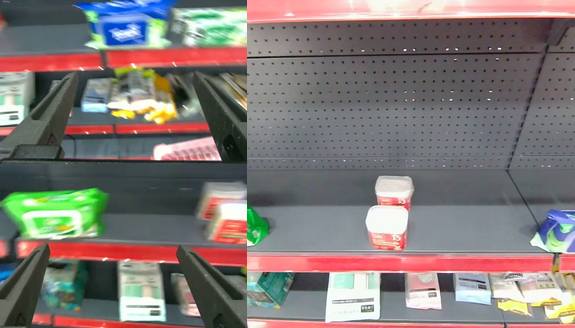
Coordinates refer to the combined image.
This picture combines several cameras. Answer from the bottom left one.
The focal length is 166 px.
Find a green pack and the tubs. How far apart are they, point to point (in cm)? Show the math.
Green pack: at (57, 211), depth ≈ 34.7 cm
Tubs: at (229, 219), depth ≈ 32.8 cm
Offset in the image plane ≈ 35.0 cm
Depth offset = 34.7 − 32.8 = 1.9 cm
Straight-line distance = √(offset in the image plane² + depth offset²) = √(35.0² + 1.9²) = 35.1 cm
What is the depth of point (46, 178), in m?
0.623
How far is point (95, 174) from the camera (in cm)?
59.3
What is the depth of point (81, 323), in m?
0.691
